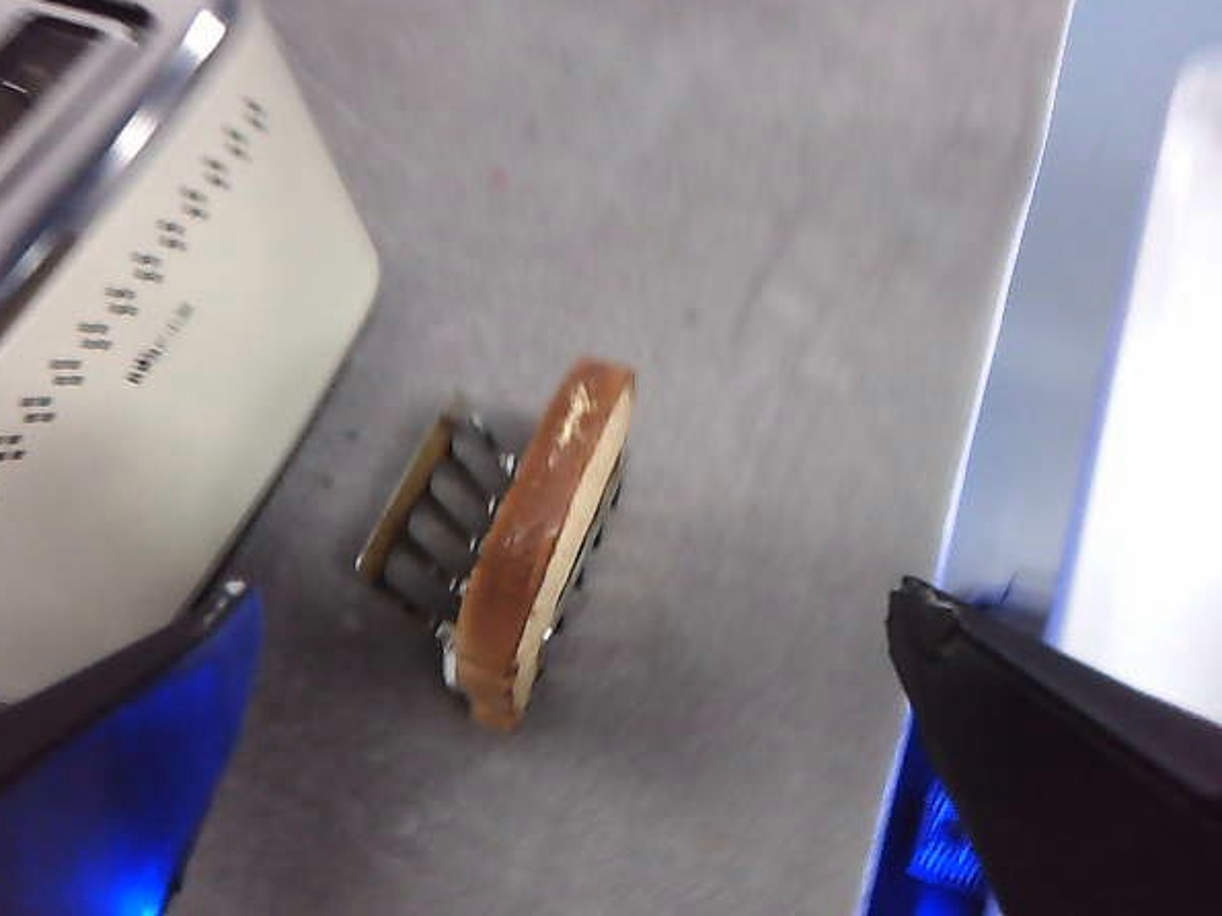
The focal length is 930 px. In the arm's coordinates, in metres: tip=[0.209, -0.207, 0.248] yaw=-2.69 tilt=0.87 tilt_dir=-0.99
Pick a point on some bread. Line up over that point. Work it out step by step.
Bread: pixel (547, 535)
Spot straight below the gripper: (684, 809)
Error right in the picture ≈ -0.024 m
Error up in the picture ≈ 0.053 m
Picture right, in the arm's axes = (cos(yaw), sin(yaw)) = (cos(-2.69), sin(-2.69)) = (-0.900, -0.436)
Picture up, in the arm's axes = (-sin(yaw), cos(yaw)) = (0.436, -0.900)
Move = error right × picture right + error up × picture up = -0.024 × (-0.900, -0.436) + 0.053 × (0.436, -0.900) = (0.045, -0.037) m
New position = tip + move = (0.209, -0.207) + (0.045, -0.037) = (0.254, -0.244) m
Length of the move = √(0.045² + (-0.037)²) = 0.058 m
Already lined up (within 0.02 m)? 0.058 ≥ 0.02, so no
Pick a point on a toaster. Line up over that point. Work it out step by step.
Toaster: pixel (103, 319)
Spot straight below the gripper: (684, 809)
Error right in the picture ≈ -0.158 m
Error up in the picture ≈ 0.124 m
Picture right, in the arm's axes = (cos(yaw), sin(yaw)) = (cos(-2.69), sin(-2.69)) = (-0.900, -0.436)
Picture up, in the arm's axes = (-sin(yaw), cos(yaw)) = (0.436, -0.900)
Move = error right × picture right + error up × picture up = -0.158 × (-0.900, -0.436) + 0.124 × (0.436, -0.900) = (0.196, -0.043) m
New position = tip + move = (0.209, -0.207) + (0.196, -0.043) = (0.405, -0.250) m
Length of the move = √(0.196² + (-0.043)²) = 0.201 m
Already lined up (within 0.02 m)? 0.201 ≥ 0.02, so no
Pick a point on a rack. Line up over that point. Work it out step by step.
Rack: pixel (424, 526)
Spot straight below the gripper: (684, 809)
Error right in the picture ≈ -0.092 m
Error up in the picture ≈ 0.099 m
Picture right, in the arm's axes = (cos(yaw), sin(yaw)) = (cos(-2.69), sin(-2.69)) = (-0.900, -0.436)
Picture up, in the arm's axes = (-sin(yaw), cos(yaw)) = (0.436, -0.900)
Move = error right × picture right + error up × picture up = -0.092 × (-0.900, -0.436) + 0.099 × (0.436, -0.900) = (0.126, -0.049) m
New position = tip + move = (0.209, -0.207) + (0.126, -0.049) = (0.335, -0.256) m
Length of the move = √(0.126² + (-0.049)²) = 0.135 m
Already lined up (within 0.02 m)? 0.135 ≥ 0.02, so no
